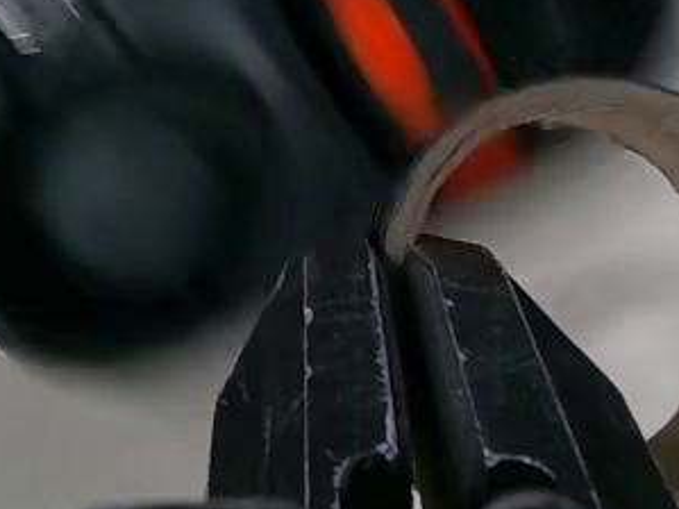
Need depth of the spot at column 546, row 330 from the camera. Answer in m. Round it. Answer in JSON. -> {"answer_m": 0.08}
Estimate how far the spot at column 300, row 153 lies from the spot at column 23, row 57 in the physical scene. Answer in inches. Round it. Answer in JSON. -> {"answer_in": 2}
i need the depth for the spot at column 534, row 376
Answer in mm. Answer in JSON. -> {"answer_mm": 73}
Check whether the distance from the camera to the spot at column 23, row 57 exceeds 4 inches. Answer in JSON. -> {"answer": true}
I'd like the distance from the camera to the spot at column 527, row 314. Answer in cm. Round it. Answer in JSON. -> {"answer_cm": 8}
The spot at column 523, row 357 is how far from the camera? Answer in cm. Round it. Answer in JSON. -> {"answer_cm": 7}
